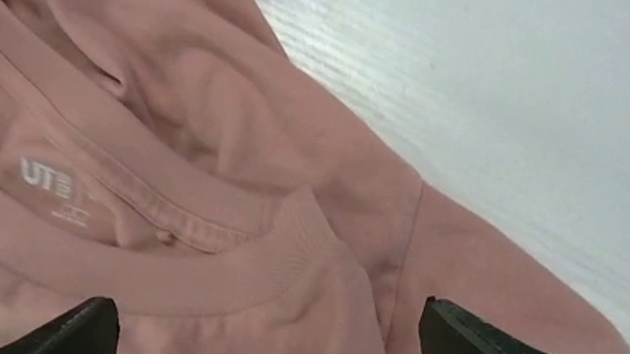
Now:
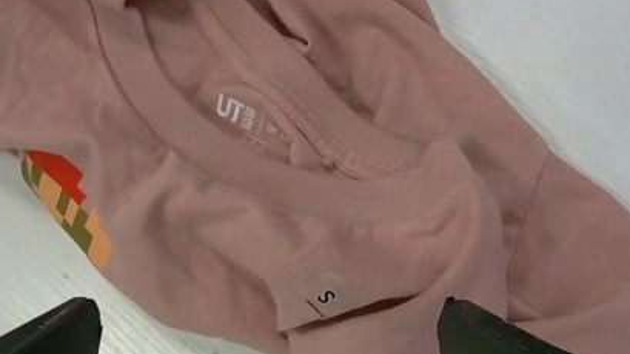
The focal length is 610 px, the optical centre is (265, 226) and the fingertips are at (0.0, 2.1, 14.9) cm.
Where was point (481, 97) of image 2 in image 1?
[338, 127]
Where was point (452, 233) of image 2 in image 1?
[317, 316]
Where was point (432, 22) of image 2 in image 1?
[270, 39]
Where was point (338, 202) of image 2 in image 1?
[179, 293]
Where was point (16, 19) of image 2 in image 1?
out of view
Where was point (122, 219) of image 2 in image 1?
out of view
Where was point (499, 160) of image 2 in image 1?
[367, 202]
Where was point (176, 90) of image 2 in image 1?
out of view
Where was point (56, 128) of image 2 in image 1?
out of view
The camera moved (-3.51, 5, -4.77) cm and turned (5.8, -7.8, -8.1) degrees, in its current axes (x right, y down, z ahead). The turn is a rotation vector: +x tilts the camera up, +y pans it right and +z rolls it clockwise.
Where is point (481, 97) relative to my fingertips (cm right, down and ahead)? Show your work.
Match in image 1: (338, 127)
Lens distortion: small
Corrected for the turn = (338, 127) rotated by (-5.8, 7.8, 8.1) degrees = (432, 205)
Disparity in y = 205 - 97 = 108 px
Pixels from centre = 205 - 226 = -21 px
Depth = (focal length * move down - pixels from centre * move ahead) / disparity = (610 * 5 - (-21) * (-4.77)) / 108 = (3050 - 100.17) / 108 = 2949.83 / 108 = 27.3 cm
Right of the camera = (x - centre x) * depth / focal length = (481 - 265) * 27.3 / 610 = 9.7 cm
Down from the camera = (y - centre y) * depth / focal length = (97 - 226) * 27.3 / 610 = -5.8 cm
Offset = (right, down, depth) - fingertips = (9.7, -5.8, 27.3) - (0.0, 2.1, 14.9) = (9.7, -7.9, 12.4) cm
Between the fingers? no
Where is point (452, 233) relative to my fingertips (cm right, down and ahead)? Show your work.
Match in image 1: (317, 316)
Lens distortion: small
Corrected for the turn = (317, 316) rotated by (-5.8, 7.8, 8.1) degrees = (386, 395)
Disparity in y = 395 - 233 = 162 px
Pixels from centre = 395 - 226 = 169 px
Depth = (focal length * move down - pixels from centre * move ahead) / disparity = (610 * 5 - 169 * (-4.77)) / 162 = (3050 - (-806.13)) / 162 = 3856.13 / 162 = 23.8 cm
Right of the camera = (x - centre x) * depth / focal length = (452 - 265) * 23.8 / 610 = 7.3 cm
Down from the camera = (y - centre y) * depth / focal length = (233 - 226) * 23.8 / 610 = 0.3 cm
Offset = (right, down, depth) - fingertips = (7.3, 0.3, 23.8) - (0.0, 2.1, 14.9) = (7.3, -1.8, 8.9) cm
Between the fingers? no
